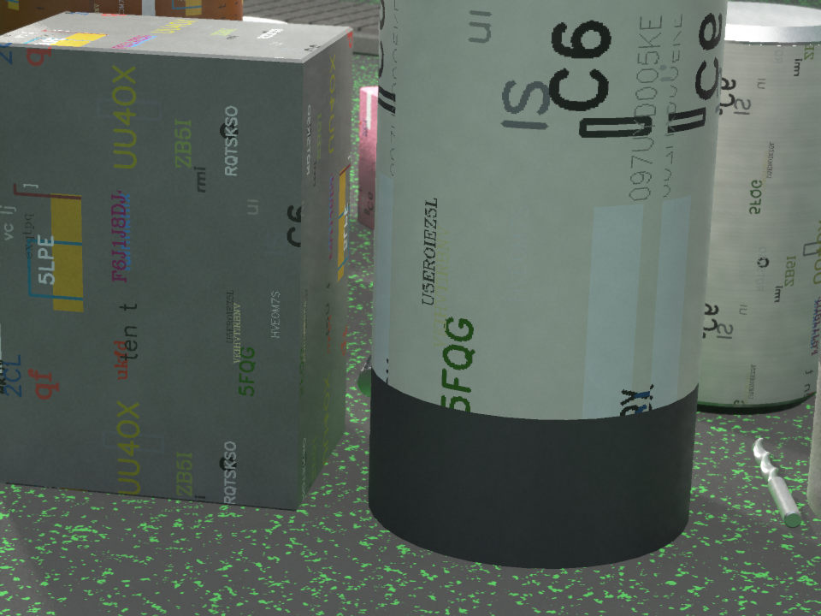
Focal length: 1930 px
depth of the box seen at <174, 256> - 0.51 m
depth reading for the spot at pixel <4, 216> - 0.51 m
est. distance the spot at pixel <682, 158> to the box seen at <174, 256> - 0.13 m
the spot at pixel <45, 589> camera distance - 0.47 m
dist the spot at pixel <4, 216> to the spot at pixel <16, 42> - 0.05 m
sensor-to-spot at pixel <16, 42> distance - 0.50 m
